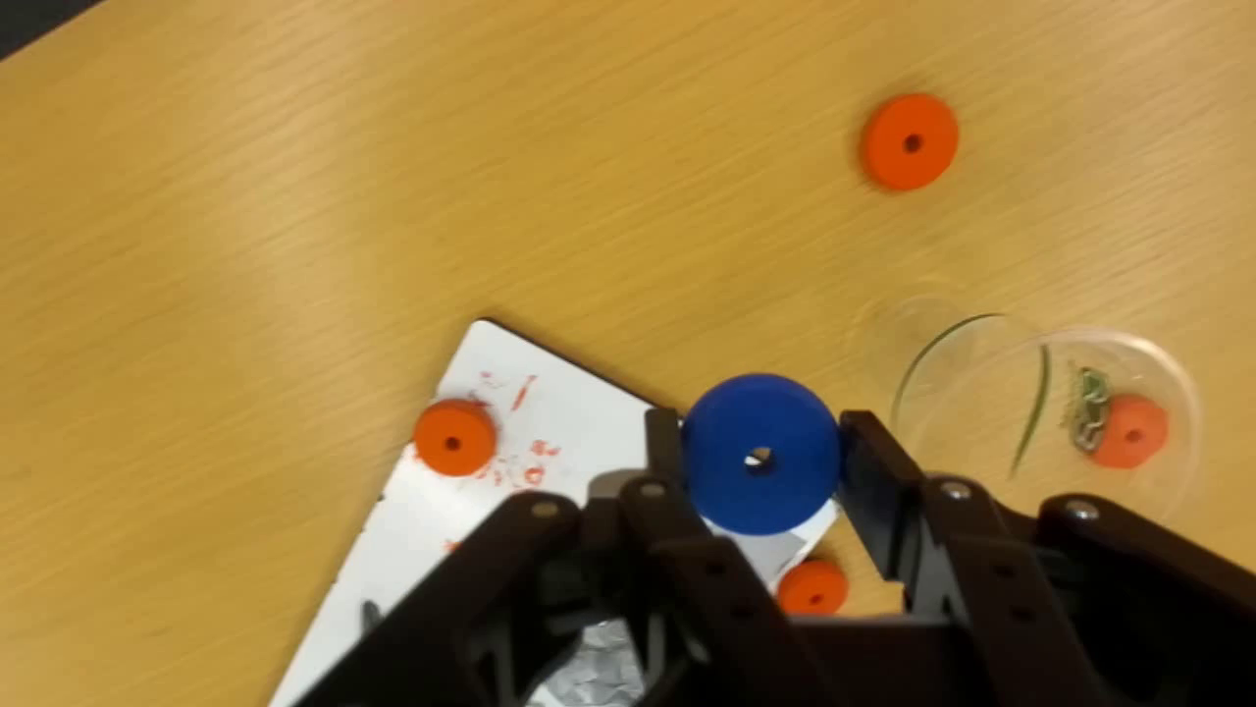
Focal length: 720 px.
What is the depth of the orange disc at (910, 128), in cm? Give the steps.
Real size ~ 3.6 cm
Edge pixels: (910, 94), (910, 189)
Size in pixels = 189 - 94 = 95 px
Depth = focal length * real size / size in pixels = 720 * 3.6 / 95 = 27.3 cm
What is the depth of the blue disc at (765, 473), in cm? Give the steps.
Real size ~ 3.8 cm
Edge pixels: (750, 375), (775, 533)
Size in pixels = sqrt((775 - 750)**2 + (533 - 375)**2) = 160 px
Depth = focal length * real size / size in pixels = 720 * 3.8 / 160 = 17.1 cm
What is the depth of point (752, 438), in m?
0.165
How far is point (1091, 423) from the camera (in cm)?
34.4
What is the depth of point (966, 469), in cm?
35.4
